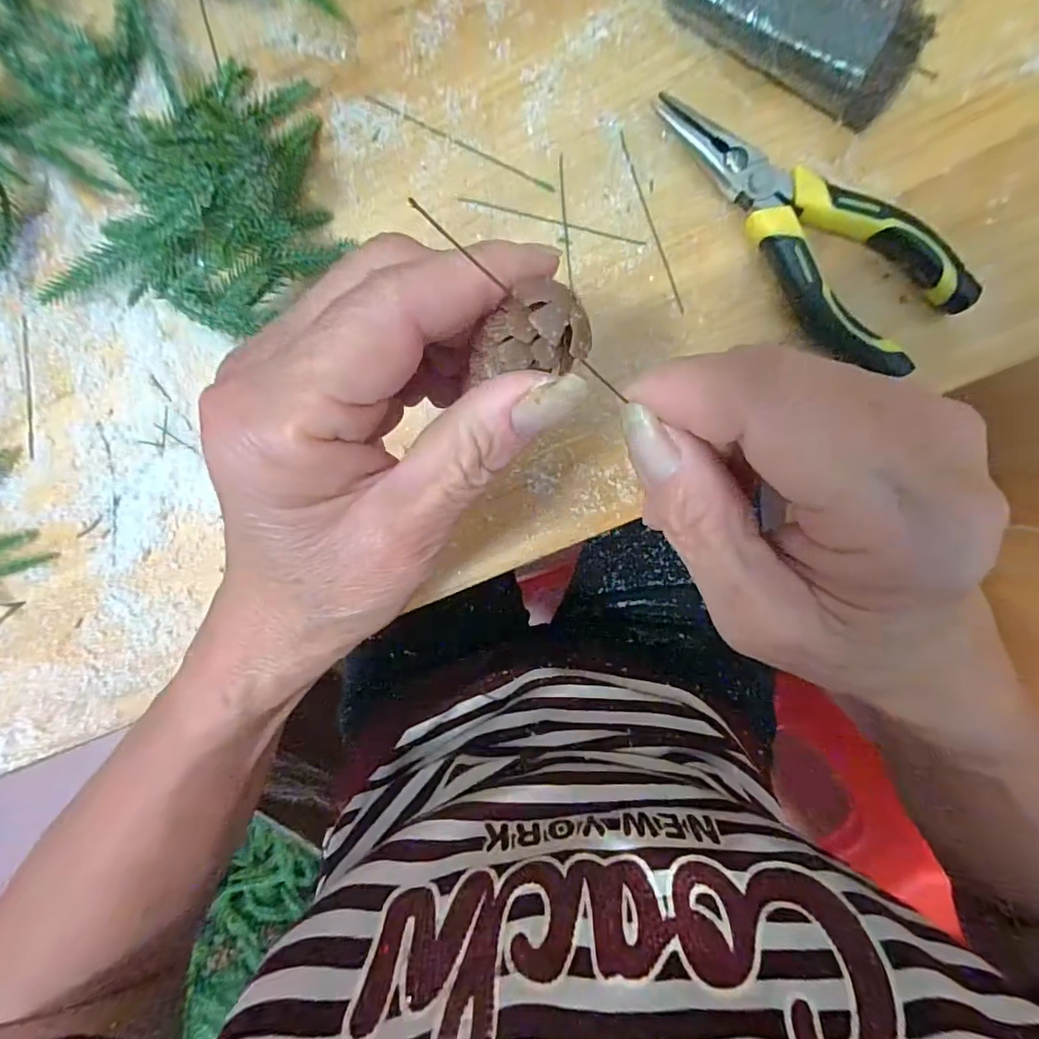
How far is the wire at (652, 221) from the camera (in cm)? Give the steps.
Opposite edges: (618, 129), (683, 315)
Real size ~ 9.2 cm
Size in the image = sqrt((683 - 618)**2 + (315 - 129)**2) = 197 px
Focal length ~ 500 px
Distance from the camera = focal length * real size / size in the image = 500 * 9.2 / 197 = 23.4 cm
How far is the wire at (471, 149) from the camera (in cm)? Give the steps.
Opposite edges: (365, 97), (555, 190)
Real size ~ 10.0 cm
Size in the image = sqrt((555 - 365)**2 + (190 - 97)**2) = 212 px
Distance from the camera = focal length * real size / size in the image = 500 * 10.0 / 212 = 23.6 cm
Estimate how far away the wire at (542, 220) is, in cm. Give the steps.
Opposite edges: (456, 197), (647, 245)
Real size ~ 9.3 cm
Size in the image = sqrt((647 - 456)**2 + (245 - 197)**2) = 197 px
Distance from the camera = focal length * real size / size in the image = 500 * 9.3 / 197 = 23.6 cm
